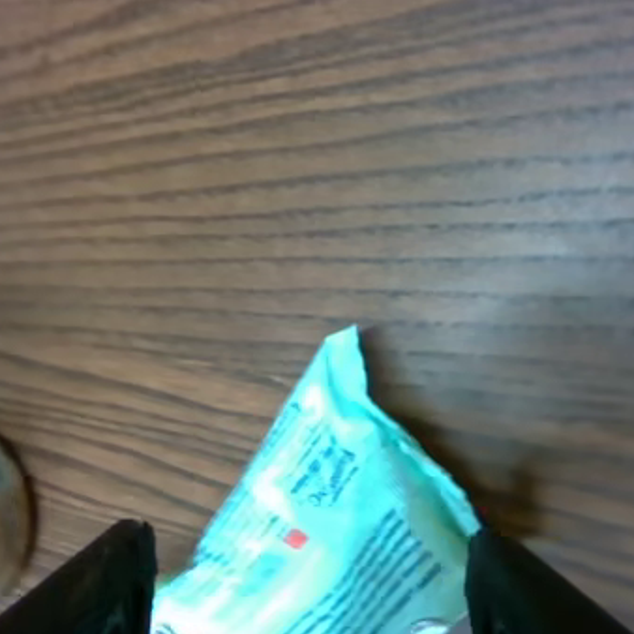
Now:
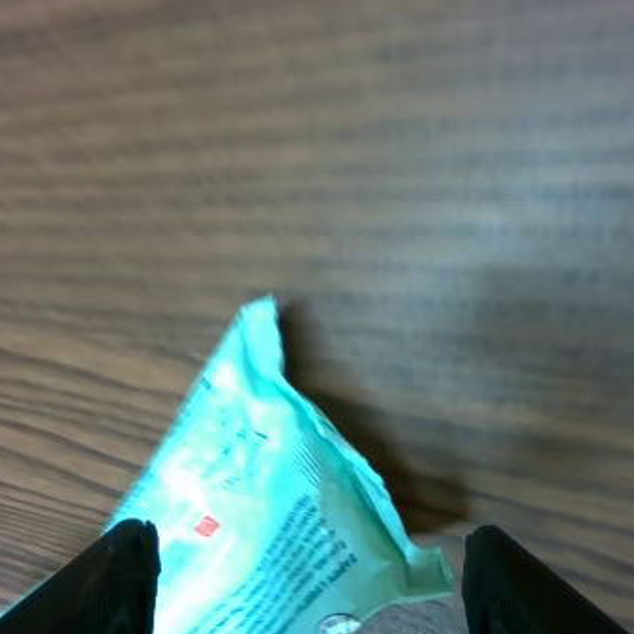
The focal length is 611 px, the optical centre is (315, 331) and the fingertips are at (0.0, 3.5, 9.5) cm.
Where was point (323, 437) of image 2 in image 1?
[406, 455]
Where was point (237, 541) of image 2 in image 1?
[324, 552]
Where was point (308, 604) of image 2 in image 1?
[397, 611]
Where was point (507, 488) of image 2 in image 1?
[579, 504]
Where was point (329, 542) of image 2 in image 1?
[416, 552]
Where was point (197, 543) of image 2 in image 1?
[286, 554]
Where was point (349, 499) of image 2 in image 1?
[434, 512]
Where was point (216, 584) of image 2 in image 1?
[304, 593]
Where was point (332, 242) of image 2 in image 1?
[405, 273]
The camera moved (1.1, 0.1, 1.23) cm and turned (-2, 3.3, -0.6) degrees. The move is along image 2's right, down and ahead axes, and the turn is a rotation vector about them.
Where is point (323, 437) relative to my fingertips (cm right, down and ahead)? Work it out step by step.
In image 1: (406, 455)
Lens distortion: small
With the camera's turn undone = (406, 455) rotated by (2, -3.3, 0.6) degrees = (369, 433)
Shift in x = 369 - 323 = 46 px
Pixels from centre = 369 - 315 = 54 px
Depth = (focal length * move right - pixels from centre * move ahead) / shift = (611 * 1.1 - 54 * 1.23) / 46 = (672.1 - 66.42) / 46 = 605.68 / 46 = 13.2 cm
Right of the camera = (x - centre x) * depth / focal length = (323 - 315) * 13.2 / 611 = 0.2 cm
Down from the camera = (y - centre y) * depth / focal length = (437 - 331) * 13.2 / 611 = 2.3 cm
From the fingertips = (right, down, depth) - fingertips = (0.2, 2.3, 13.2) - (0.0, 3.5, 9.5) = (0.2, -1.2, 3.7) cm
Would the fingertips close on that exact spot? no
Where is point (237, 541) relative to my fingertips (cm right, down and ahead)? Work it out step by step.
In image 1: (324, 552)
Lens distortion: small
With the camera's turn undone = (324, 552) rotated by (2, -3.3, 0.6) degrees = (287, 528)
Shift in x = 287 - 237 = 50 px
Pixels from centre = 287 - 315 = -28 px
Depth = (focal length * move right - pixels from centre * move ahead) / shift = (611 * 1.1 - (-28) * 1.23) / 50 = (672.1 - (-34.44)) / 50 = 706.54 / 50 = 14.1 cm
Right of the camera = (x - centre x) * depth / focal length = (237 - 315) * 14.1 / 611 = -1.8 cm
Down from the camera = (y - centre y) * depth / focal length = (541 - 331) * 14.1 / 611 = 4.8 cm
From the fingertips = (right, down, depth) - fingertips = (-1.8, 4.8, 14.1) - (0.0, 3.5, 9.5) = (-1.8, 1.3, 4.6) cm
Would the fingertips close on that exact spot? no
